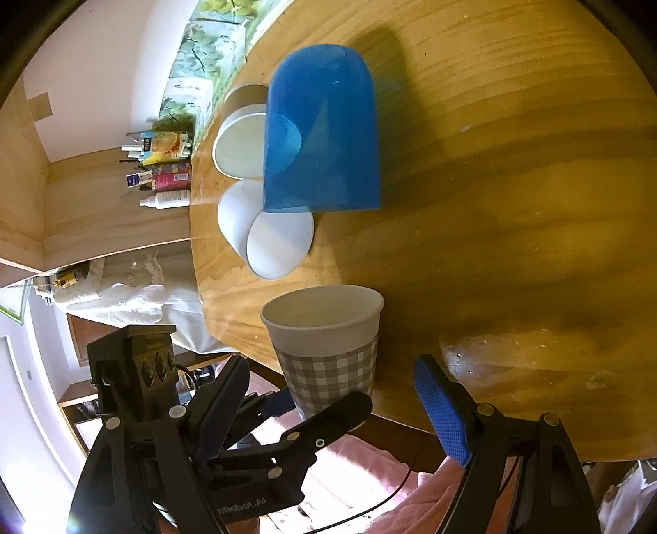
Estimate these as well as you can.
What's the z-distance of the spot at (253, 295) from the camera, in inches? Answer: Depth: 12.4 inches.
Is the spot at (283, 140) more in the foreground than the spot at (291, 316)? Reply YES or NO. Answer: YES.
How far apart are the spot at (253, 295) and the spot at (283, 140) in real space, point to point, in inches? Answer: roughly 9.1 inches
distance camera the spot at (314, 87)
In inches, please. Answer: Looks like 3.8 inches.
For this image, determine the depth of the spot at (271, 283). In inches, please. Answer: Roughly 10.6 inches.
